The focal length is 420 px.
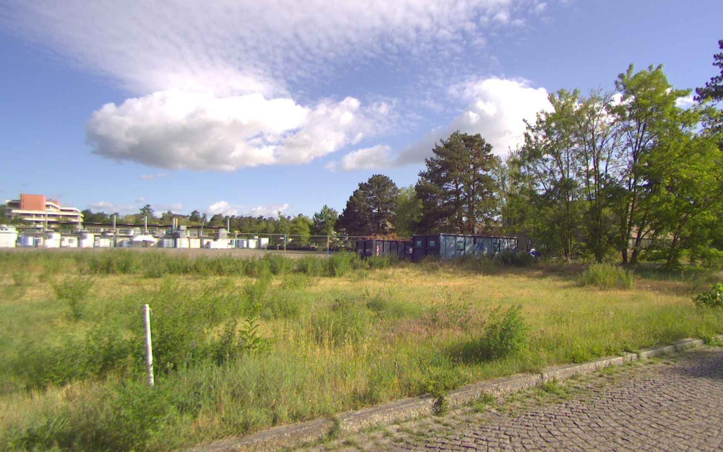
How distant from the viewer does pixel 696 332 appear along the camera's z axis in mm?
6854

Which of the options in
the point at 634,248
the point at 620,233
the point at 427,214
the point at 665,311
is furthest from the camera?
the point at 427,214

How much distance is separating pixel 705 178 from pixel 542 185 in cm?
866

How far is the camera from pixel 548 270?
18.1 meters

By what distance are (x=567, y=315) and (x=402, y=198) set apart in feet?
232

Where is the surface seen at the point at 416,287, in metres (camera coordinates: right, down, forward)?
(1.68, 1.78, 12.48)

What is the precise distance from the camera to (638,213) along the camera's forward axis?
2088cm

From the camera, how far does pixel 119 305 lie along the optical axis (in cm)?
804

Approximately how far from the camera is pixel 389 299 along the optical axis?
940cm

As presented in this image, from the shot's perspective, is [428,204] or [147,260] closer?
[147,260]

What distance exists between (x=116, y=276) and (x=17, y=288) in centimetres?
402

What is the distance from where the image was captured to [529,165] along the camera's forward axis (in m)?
25.8

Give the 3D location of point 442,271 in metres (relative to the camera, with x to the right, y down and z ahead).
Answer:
(3.44, 1.84, 17.45)

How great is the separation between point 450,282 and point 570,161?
46.2 feet

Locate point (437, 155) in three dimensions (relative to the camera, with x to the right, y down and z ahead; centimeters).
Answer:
(1159, -1026, 6299)

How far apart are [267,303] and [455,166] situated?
5790cm

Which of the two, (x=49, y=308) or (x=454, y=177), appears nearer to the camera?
(x=49, y=308)

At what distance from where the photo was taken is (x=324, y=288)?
11.7 m

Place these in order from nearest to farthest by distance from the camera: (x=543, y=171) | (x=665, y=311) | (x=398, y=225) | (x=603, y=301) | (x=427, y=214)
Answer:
(x=665, y=311)
(x=603, y=301)
(x=543, y=171)
(x=427, y=214)
(x=398, y=225)

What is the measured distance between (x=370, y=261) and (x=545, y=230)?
10049mm

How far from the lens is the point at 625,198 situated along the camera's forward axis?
20.9m

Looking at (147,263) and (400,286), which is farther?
(147,263)

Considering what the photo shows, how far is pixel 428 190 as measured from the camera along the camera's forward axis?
6063 cm
